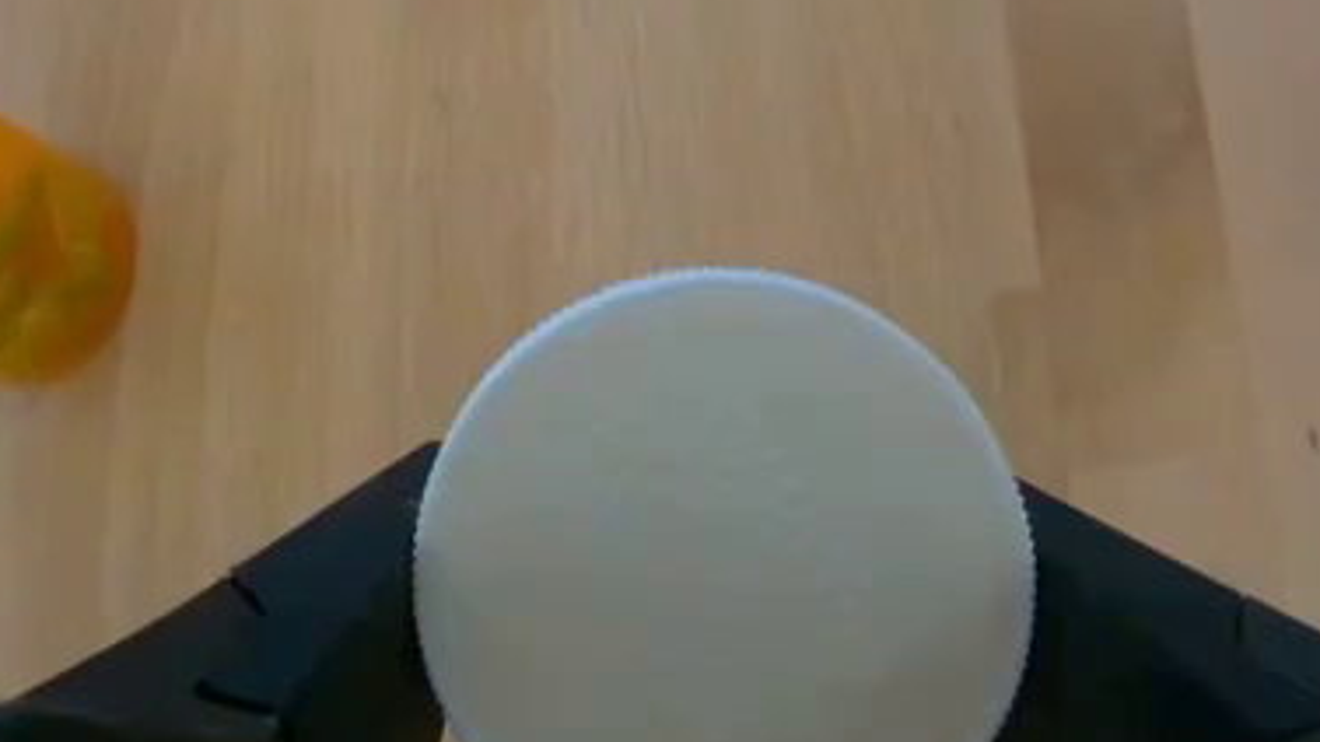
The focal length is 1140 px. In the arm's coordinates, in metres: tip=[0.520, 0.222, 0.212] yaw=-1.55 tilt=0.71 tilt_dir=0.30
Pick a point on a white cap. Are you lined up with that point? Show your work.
White cap: pixel (723, 579)
Where the gripper would land if lowered vertically: (705, 504)
Error right in the image ≈ 0.004 m
Error up in the image ≈ -0.009 m
Image right, in the arm's axes = (cos(yaw), sin(yaw)) = (cos(-1.55), sin(-1.55)) = (0.021, -1.000)
Image up, in the arm's axes = (-sin(yaw), cos(yaw)) = (1.000, 0.021)
Move = error right × image right + error up × image up = 0.004 × (0.021, -1.000) + (-0.009) × (1.000, 0.021) = (-0.009, -0.004) m
New position = tip + move = (0.520, 0.222) + (-0.009, -0.004) = (0.511, 0.218) m
Length of the move = √((-0.009)² + (-0.004)²) = 0.010 m
Lined up (within 0.02 m)? 0.010 < 0.02, so yes
